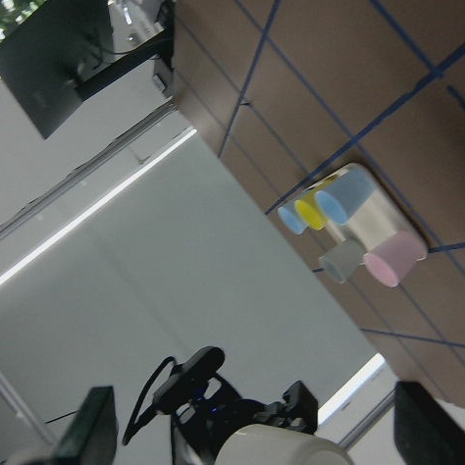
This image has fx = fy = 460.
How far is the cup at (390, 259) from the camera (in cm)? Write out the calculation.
Real span: about 10.7 cm
Endpoints: (374, 277), (415, 235)
Span in pixels = sqrt((415 - 374)^2 + (277 - 235)^2) = 59 px
Depth = focal length * real span / span in pixels = 460 * 10.7 / 59 = 83.4 cm
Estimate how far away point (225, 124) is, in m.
1.203
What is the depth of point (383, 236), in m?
0.918
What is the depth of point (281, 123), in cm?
94.5
